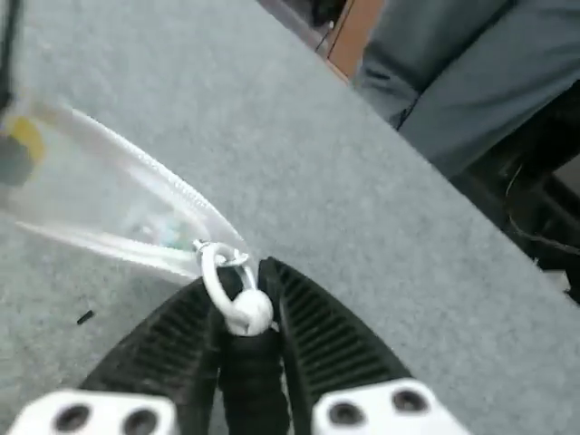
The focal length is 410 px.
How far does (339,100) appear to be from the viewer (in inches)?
20.84

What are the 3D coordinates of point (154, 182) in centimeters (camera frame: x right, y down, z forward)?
(-5.3, -1.2, 16.7)

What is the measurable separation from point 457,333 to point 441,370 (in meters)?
0.043

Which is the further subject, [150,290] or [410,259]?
[410,259]

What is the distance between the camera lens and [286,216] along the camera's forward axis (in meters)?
0.413

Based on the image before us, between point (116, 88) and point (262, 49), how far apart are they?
0.644 ft

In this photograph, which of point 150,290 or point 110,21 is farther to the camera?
point 110,21

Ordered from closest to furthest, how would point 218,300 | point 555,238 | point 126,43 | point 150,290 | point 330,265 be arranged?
1. point 218,300
2. point 150,290
3. point 330,265
4. point 126,43
5. point 555,238

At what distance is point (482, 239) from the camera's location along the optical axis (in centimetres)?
47.2

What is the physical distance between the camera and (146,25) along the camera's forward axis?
1.630ft

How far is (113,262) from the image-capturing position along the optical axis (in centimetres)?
34.0

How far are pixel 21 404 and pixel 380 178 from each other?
38.9 cm

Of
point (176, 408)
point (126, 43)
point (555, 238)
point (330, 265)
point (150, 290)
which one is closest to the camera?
point (176, 408)

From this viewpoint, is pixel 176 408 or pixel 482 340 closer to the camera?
pixel 176 408

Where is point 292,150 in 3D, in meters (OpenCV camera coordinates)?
(0.008, -0.070, 0.461)

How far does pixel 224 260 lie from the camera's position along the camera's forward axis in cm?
13.4

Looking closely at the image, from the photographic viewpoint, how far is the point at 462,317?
0.409m

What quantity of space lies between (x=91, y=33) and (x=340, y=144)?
309 mm

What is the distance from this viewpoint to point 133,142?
0.407m

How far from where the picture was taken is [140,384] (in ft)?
0.266

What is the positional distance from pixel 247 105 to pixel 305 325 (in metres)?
0.407

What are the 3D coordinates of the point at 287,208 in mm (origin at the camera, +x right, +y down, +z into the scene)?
(2, -5, 418)

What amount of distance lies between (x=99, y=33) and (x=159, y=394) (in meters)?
0.494
